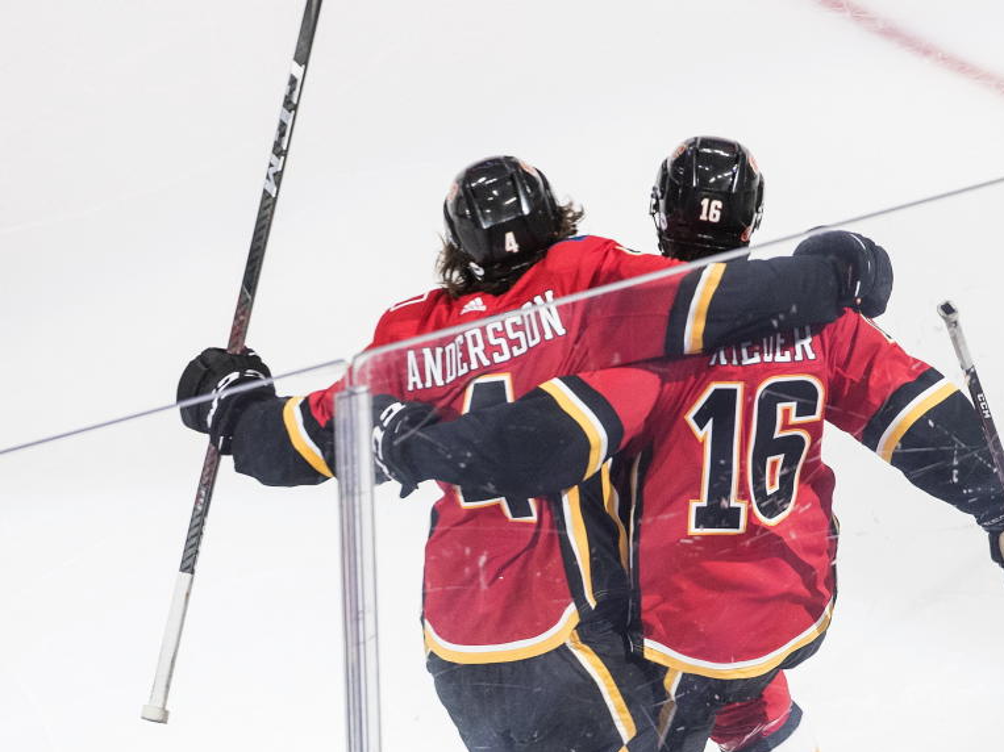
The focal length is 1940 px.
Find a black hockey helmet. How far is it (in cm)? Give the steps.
Location: (502, 214)
Edge pixels: (483, 159), (519, 270)
Size in the image = sqrt((519 - 483)^2 + (270 - 159)^2) = 117 px
True size ≈ 28.1 cm
Depth = focal length * true size / size in the image = 1940 * 28.1 / 117 = 465.9 cm
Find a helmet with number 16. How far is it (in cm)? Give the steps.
Location: (707, 199)
Edge pixels: (675, 258), (736, 141)
Size in the image = sqrt((736 - 675)^2 + (258 - 141)^2) = 132 px
True size ≈ 33.8 cm
Depth = focal length * true size / size in the image = 1940 * 33.8 / 132 = 496.8 cm
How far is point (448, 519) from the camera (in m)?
3.78
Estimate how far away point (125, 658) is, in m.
3.94
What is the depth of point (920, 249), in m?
3.90
